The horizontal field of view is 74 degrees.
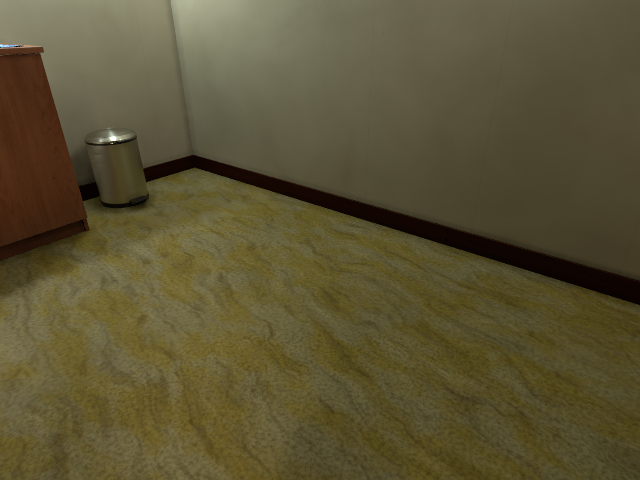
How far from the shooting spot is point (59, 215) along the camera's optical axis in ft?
6.119

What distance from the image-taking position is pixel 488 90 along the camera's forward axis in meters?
1.529

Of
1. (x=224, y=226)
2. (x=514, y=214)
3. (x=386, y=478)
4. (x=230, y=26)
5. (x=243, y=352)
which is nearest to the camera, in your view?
(x=386, y=478)

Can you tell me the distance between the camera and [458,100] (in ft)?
5.278

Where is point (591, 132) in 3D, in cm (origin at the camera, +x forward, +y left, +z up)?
(138.1, -88.8, 35.2)

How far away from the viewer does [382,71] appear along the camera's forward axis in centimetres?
175.9

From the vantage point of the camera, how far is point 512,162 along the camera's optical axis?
1.569 metres

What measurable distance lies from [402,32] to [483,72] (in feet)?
1.185

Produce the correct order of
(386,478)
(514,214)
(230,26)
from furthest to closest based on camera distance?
(230,26) > (514,214) > (386,478)

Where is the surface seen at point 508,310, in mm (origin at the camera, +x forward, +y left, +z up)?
(1448, -647, -242)

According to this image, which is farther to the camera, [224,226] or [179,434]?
[224,226]

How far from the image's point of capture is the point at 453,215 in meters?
1.799

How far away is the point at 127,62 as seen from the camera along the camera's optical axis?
2.318 meters

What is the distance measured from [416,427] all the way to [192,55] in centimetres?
231.5

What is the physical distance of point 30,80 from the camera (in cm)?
163.9

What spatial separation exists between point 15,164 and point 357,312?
4.814 feet

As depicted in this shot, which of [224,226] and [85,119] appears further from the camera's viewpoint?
[85,119]

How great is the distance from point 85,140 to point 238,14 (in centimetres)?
99.5

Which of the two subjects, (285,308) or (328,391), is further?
(285,308)

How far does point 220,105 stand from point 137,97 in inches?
18.37

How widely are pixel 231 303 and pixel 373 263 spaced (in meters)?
0.597

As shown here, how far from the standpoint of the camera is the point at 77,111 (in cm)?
219.1

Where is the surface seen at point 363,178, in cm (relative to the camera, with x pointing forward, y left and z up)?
(202.2, -20.8, 29.5)
